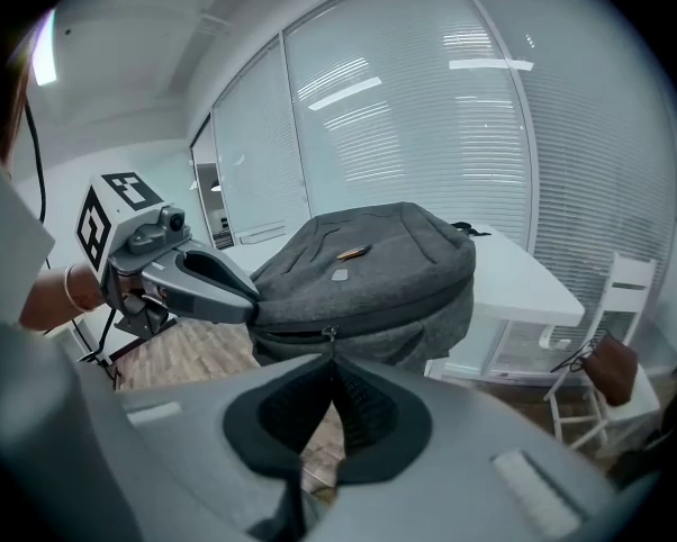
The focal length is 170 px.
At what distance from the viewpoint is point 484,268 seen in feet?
0.724

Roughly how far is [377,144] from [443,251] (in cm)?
73.4

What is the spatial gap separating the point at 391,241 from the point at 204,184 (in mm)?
2893

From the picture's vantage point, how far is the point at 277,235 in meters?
0.931

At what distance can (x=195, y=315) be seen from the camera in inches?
4.49

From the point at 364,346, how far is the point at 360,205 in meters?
0.805

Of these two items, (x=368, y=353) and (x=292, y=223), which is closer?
(x=368, y=353)

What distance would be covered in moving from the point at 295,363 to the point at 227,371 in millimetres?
1544

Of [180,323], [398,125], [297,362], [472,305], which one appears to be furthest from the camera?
[180,323]

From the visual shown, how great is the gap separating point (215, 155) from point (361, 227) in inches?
78.25

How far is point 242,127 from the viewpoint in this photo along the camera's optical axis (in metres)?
1.017

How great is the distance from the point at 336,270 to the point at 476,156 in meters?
0.743

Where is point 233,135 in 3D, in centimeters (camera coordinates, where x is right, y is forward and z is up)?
(-91.7, 110.5, 119.8)

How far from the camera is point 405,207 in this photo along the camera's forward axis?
40.1cm

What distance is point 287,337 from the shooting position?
0.422 ft

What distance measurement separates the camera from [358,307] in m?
0.113

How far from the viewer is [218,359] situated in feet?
4.018

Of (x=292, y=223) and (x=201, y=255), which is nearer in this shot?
(x=201, y=255)

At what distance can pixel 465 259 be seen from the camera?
0.120 meters

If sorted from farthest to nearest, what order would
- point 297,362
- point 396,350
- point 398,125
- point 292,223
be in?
point 292,223 > point 398,125 > point 396,350 > point 297,362

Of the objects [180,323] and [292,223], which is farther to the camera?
[180,323]

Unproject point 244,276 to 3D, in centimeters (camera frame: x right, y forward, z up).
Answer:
(-10.1, 16.8, -0.5)

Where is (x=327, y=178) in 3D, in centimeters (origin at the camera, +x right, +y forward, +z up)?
(-5.6, 84.8, 50.2)
